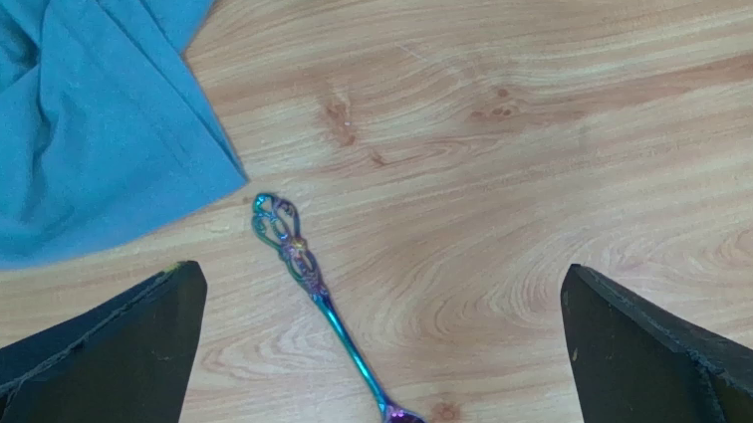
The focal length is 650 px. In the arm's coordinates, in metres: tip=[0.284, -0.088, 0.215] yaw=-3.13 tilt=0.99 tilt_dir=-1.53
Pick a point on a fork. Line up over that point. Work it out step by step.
Fork: at (353, 350)
Going straight down, the gripper lands at: (397, 278)
Offset right in the image: about -0.023 m
Offset up in the image: about -0.039 m
Image right, in the arm's axes = (cos(yaw), sin(yaw)) = (cos(-3.13), sin(-3.13)) = (-1.000, -0.012)
Image up, in the arm's axes = (-sin(yaw), cos(yaw)) = (0.012, -1.000)
Move = offset right * image right + offset up * image up = -0.023 * (-1.000, -0.012) + (-0.039) * (0.012, -1.000) = (0.023, 0.039) m
Target = tip + move = (0.284, -0.088) + (0.023, 0.039) = (0.307, -0.049) m
Distance to move = sqrt(0.023^2 + 0.039^2) = 0.045 m
Lined up before the move (within 0.02 m)? 0.045 >= 0.02, so no
